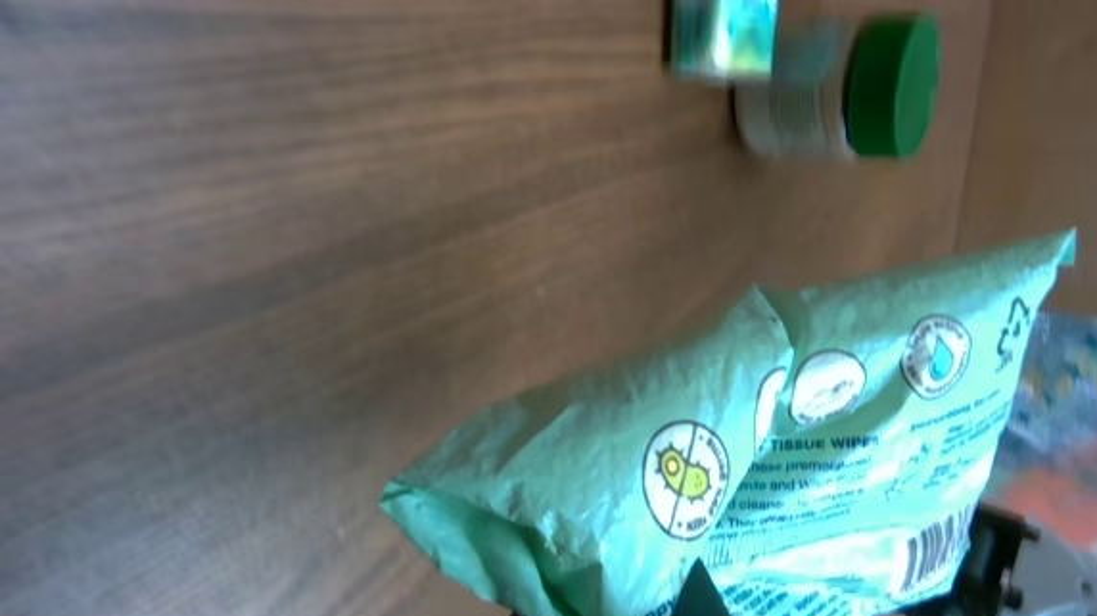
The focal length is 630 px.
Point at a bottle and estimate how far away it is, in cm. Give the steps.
Position in the image: (840, 108)
Edge pixels: (736, 95), (937, 84)
Span in pixels = √((937 − 736)² + (95 − 84)²) = 201 px
True span ≈ 10.0 cm
Distance from the camera = focal length × true span ÷ span in pixels = 630 × 10.0 ÷ 201 = 31.3 cm
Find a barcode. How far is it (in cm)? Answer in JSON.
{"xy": [934, 545], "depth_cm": 11.5}
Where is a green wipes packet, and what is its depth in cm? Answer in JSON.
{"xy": [773, 451], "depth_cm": 9.0}
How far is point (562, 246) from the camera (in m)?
0.25
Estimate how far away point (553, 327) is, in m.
0.26
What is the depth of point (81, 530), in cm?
14.5
